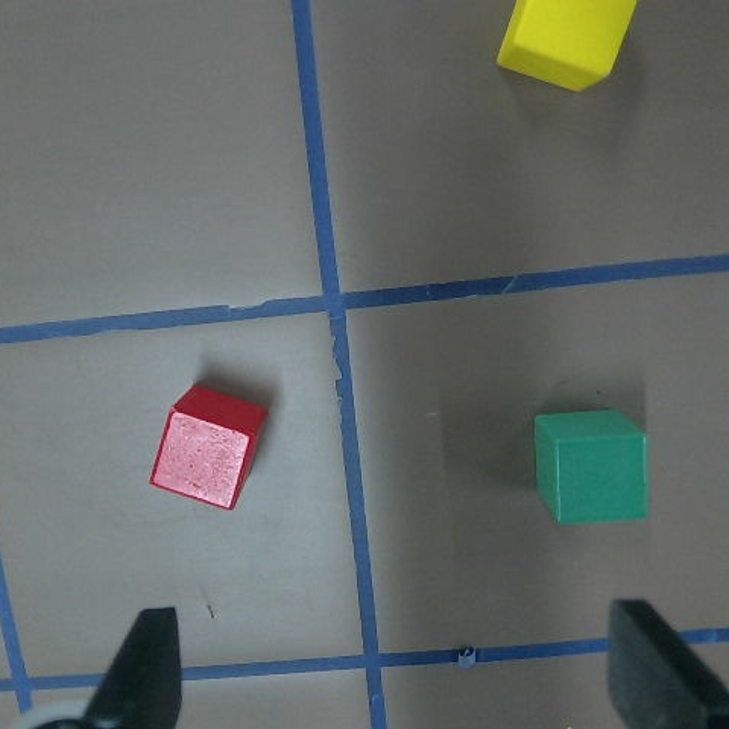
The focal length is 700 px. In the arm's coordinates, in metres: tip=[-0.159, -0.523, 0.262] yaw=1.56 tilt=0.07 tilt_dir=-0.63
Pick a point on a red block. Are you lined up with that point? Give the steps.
Red block: at (213, 429)
Spot straight below the gripper: (374, 388)
Gap right in the image: about -0.087 m
Gap up in the image: about -0.011 m
Image right, in the arm's axes = (cos(yaw), sin(yaw)) = (cos(1.56), sin(1.56)) = (0.011, 1.000)
Image up, in the arm's axes = (-sin(yaw), cos(yaw)) = (-1.000, 0.011)
Move = gap right * image right + gap up * image up = -0.087 * (0.011, 1.000) + (-0.011) * (-1.000, 0.011) = (0.010, -0.087) m
Goal = tip + move = (-0.159, -0.523) + (0.010, -0.087) = (-0.149, -0.610) m
Distance to move = sqrt(0.010^2 + (-0.087)^2) = 0.088 m
Lined up (within 0.02 m)? 0.088 >= 0.02, so no
